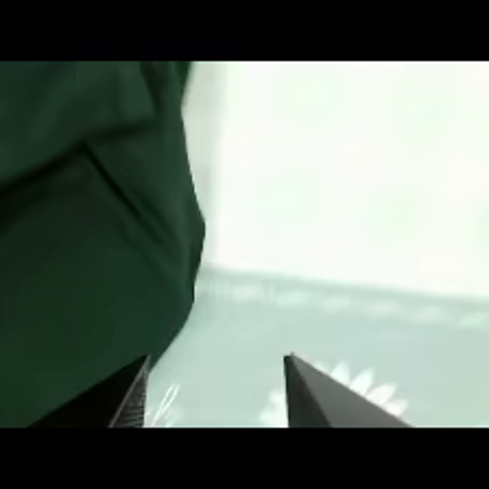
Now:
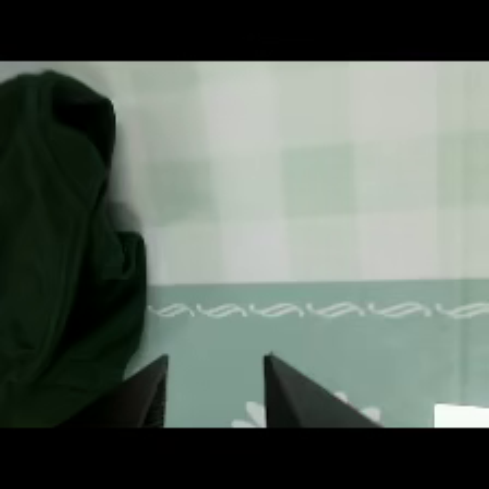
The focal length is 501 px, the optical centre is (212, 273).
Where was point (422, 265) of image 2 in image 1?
[455, 288]
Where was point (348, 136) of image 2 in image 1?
[431, 186]
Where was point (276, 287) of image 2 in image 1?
[346, 287]
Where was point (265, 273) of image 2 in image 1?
[341, 275]
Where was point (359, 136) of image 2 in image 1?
[438, 188]
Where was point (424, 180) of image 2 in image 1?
[471, 228]
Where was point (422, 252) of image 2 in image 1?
[457, 278]
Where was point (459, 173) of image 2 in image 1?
out of view
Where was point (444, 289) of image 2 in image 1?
[464, 307]
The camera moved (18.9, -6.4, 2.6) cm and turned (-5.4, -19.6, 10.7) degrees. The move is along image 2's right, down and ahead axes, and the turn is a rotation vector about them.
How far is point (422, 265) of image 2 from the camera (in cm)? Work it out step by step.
Match in image 1: (455, 288)
Lens distortion: small
Corrected for the turn = (455, 288) rotated by (5.4, 19.6, -10.7) degrees = (716, 160)
Disparity in x = 716 - 422 = 294 px
Pixels from centre = 716 - 212 = 504 px
Depth = (focal length × move right - pixels from centre × move ahead) / disparity = (501 × 18.9 - 504 × 2.6) / 294 = (9468.9 - 1310.4) / 294 = 8158.5 / 294 = 27.8 cm
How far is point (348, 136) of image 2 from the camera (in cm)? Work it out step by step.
Match in image 1: (431, 186)
Lens distortion: small
Corrected for the turn = (431, 186) rotated by (5.4, 19.6, -10.7) degrees = (659, 38)
Disparity in x = 659 - 348 = 311 px
Pixels from centre = 659 - 212 = 447 px
Depth = (focal length × move right - pixels from centre × move ahead) / disparity = (501 × 18.9 - 447 × 2.6) / 311 = (9468.9 - 1162.2) / 311 = 8306.7 / 311 = 26.7 cm
